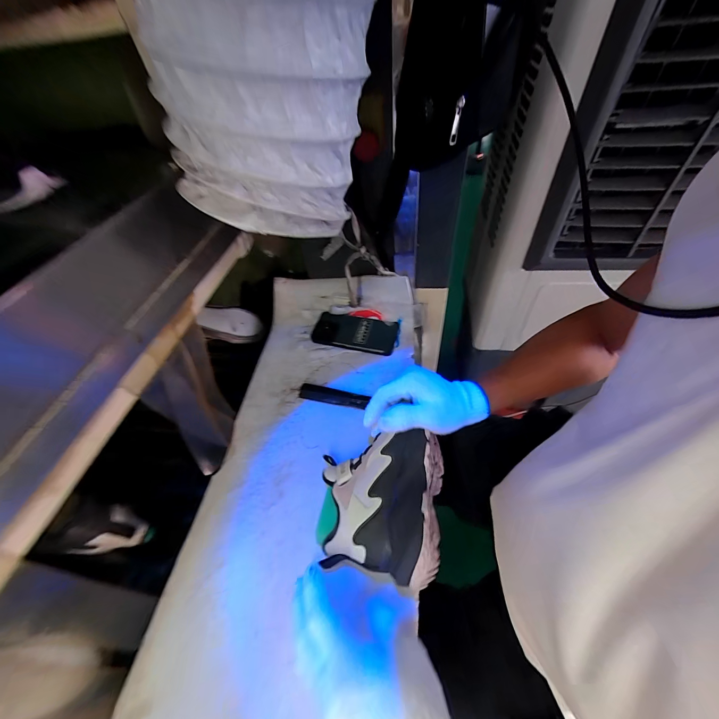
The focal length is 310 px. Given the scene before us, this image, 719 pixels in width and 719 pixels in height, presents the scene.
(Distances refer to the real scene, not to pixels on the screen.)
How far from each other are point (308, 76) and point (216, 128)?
0.305 ft

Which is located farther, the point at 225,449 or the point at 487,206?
the point at 487,206

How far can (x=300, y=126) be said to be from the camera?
284mm

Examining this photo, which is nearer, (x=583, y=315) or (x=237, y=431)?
(x=583, y=315)

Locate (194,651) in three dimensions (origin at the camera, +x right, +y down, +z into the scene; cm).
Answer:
(-17.8, 31.5, 33.0)

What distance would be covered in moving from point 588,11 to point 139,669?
933 mm

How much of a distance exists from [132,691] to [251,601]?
13.3 centimetres

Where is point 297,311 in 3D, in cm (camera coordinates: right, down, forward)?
(-13.3, -10.3, 65.1)

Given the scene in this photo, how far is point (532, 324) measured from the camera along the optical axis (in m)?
0.772

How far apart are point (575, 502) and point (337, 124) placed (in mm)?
397

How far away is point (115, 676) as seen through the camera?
0.322 metres

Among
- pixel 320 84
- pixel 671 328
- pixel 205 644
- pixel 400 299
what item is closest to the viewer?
pixel 671 328

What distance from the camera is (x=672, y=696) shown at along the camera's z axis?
164 millimetres

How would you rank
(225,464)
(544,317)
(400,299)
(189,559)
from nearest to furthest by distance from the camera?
(189,559) < (225,464) < (400,299) < (544,317)

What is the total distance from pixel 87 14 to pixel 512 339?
89.0cm

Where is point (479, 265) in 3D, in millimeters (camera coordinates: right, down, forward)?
(316, -247, 801)

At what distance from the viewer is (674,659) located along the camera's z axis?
163mm

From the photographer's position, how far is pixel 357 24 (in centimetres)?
27.9

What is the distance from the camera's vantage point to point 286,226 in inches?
14.14

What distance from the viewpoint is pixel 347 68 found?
0.281 meters

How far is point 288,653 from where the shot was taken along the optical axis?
32.3 centimetres

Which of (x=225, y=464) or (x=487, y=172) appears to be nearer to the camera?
(x=225, y=464)

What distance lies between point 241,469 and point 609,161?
757mm
